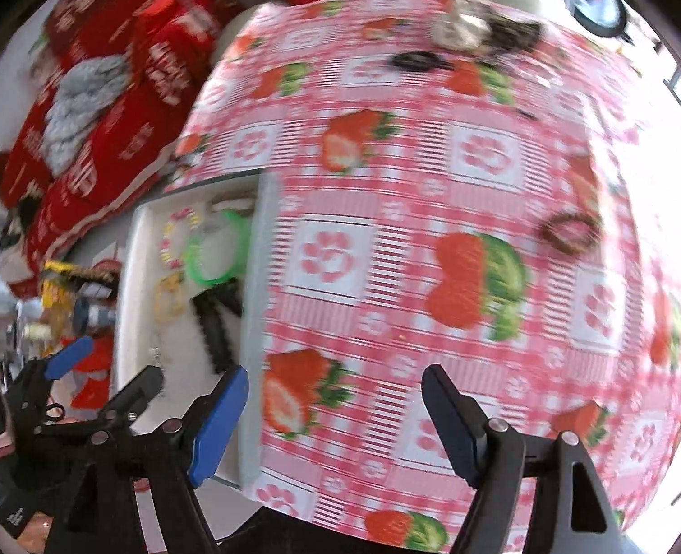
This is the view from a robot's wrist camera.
Query: distance camera the spot at pixel (372,213)
Result: 233 mm
Query: Tell me which of the spot at pixel (343,360) and the spot at pixel (195,468) is more distant from the lens.
Result: The spot at pixel (343,360)
Query: Can you tell how far the spot at pixel (524,382) is from the camera?
Result: 173 mm
